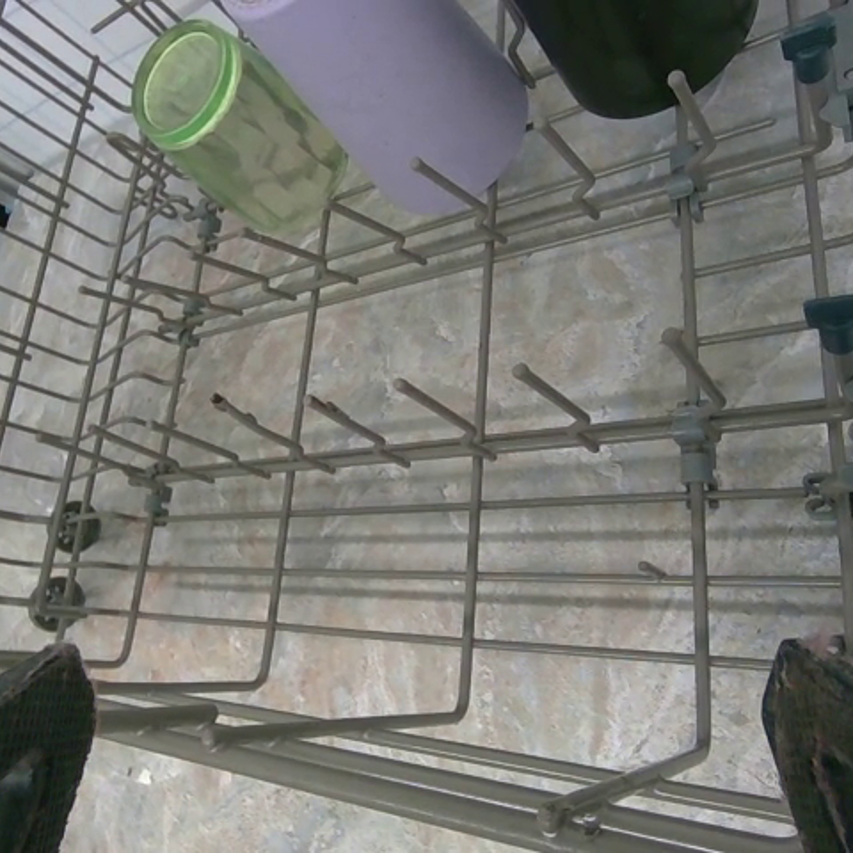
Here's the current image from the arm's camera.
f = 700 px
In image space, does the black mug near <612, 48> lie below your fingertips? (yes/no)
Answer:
No.
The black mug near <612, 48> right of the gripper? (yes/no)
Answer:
Yes.
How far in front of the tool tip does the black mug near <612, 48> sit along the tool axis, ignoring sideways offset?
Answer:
Approximately 8.8 inches.
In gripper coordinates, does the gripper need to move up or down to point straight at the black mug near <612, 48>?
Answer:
Up.
